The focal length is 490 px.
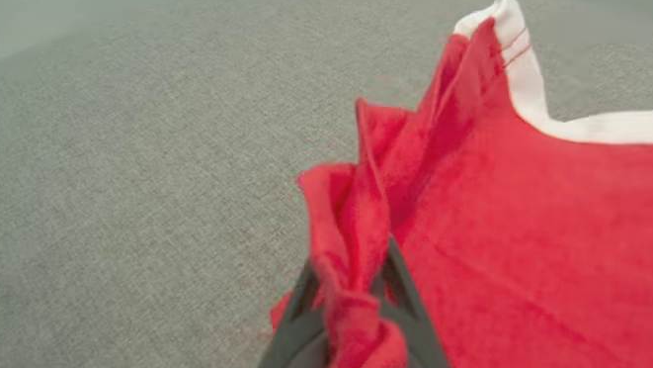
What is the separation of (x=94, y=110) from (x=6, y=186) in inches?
2.54

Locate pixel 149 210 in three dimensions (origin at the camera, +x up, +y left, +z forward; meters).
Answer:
(-0.012, 0.079, 0.220)

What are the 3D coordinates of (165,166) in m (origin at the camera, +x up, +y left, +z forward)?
(0.008, 0.078, 0.240)

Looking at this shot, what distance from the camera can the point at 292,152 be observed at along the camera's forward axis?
9.20 inches

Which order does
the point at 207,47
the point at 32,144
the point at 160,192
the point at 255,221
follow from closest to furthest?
1. the point at 255,221
2. the point at 160,192
3. the point at 32,144
4. the point at 207,47

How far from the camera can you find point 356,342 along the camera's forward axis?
73 millimetres

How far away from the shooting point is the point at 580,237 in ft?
0.577

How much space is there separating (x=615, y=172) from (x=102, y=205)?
8.91 inches

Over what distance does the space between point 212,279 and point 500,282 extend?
107 millimetres

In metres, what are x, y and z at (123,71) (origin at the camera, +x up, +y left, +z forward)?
(0.072, 0.130, 0.319)

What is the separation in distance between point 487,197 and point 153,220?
142mm

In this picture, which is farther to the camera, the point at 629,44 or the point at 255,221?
the point at 629,44

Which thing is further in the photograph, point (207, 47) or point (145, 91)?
point (207, 47)

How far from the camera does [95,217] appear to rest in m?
0.224

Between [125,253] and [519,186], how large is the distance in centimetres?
16.5

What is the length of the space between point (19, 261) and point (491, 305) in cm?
19.8

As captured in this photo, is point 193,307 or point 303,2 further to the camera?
point 303,2

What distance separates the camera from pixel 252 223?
20.5 cm

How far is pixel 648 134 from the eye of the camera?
21.3 cm

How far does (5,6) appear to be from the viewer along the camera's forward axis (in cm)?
74.4

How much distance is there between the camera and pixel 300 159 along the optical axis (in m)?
0.229

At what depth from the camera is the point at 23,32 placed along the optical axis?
775 mm

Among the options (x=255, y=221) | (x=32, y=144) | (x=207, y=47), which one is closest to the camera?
(x=255, y=221)
